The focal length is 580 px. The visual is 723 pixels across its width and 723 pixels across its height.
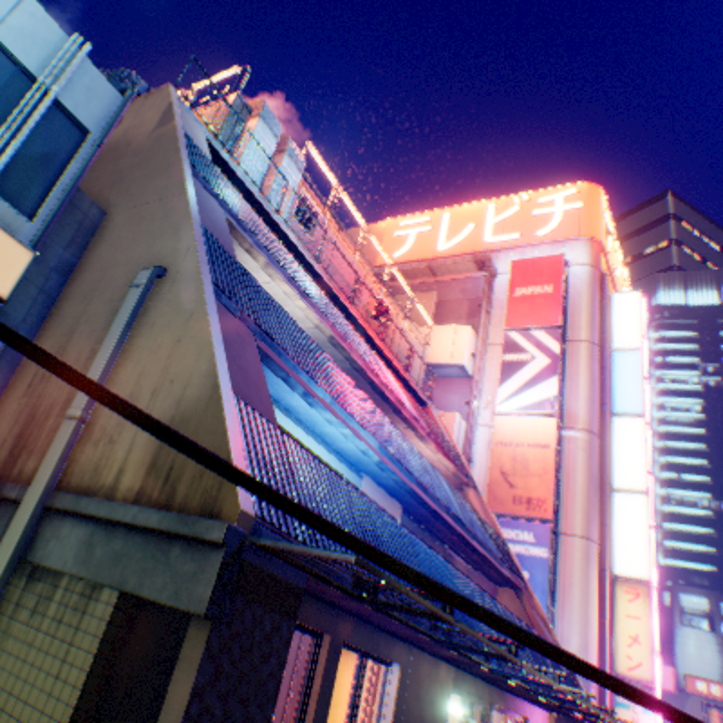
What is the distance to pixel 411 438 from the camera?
20204mm

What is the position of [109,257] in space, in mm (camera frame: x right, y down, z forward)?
(-4343, -1791, 9325)

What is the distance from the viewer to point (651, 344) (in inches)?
3322

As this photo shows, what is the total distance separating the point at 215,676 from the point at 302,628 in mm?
3604

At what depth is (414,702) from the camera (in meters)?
11.5

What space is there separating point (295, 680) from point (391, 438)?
6014 millimetres

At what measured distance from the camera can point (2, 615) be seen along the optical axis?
613cm

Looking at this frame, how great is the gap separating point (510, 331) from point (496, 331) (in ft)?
5.01

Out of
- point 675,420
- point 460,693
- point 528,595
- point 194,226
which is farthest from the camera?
point 675,420

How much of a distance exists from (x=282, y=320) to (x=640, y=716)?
20.9 meters

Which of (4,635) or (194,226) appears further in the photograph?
(194,226)

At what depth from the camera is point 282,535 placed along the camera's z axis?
20.3 feet

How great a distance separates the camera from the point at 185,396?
6598 mm

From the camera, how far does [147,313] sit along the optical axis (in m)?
7.87

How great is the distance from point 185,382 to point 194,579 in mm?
2333

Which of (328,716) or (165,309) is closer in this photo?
(165,309)

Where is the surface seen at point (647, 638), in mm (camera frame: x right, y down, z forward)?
(10213, 9941, 23969)

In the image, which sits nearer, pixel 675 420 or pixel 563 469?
pixel 563 469

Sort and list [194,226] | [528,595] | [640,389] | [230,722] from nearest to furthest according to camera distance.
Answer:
[230,722], [194,226], [528,595], [640,389]

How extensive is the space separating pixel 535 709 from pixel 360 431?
11.5 meters

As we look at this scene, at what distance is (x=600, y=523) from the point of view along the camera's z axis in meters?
25.7

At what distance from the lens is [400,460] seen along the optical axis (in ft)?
44.2

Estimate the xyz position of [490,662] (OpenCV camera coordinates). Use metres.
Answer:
(2.22, 5.36, 11.50)
